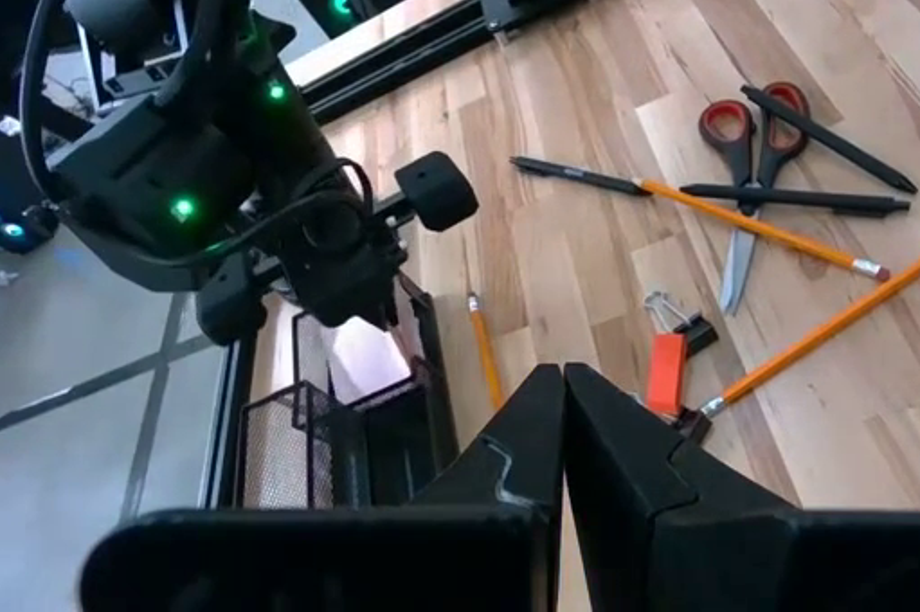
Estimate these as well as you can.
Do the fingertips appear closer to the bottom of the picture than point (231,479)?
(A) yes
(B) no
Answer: B
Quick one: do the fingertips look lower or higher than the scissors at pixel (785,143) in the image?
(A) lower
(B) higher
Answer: A
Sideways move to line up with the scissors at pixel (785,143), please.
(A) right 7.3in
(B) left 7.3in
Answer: A
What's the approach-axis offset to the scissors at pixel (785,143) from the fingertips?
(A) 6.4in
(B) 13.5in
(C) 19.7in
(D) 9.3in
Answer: B
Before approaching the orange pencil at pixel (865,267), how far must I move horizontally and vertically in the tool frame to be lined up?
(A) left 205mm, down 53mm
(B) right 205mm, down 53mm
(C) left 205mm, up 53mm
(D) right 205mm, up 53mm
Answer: B
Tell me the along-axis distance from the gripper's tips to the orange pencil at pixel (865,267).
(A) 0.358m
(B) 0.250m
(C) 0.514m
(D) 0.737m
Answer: B
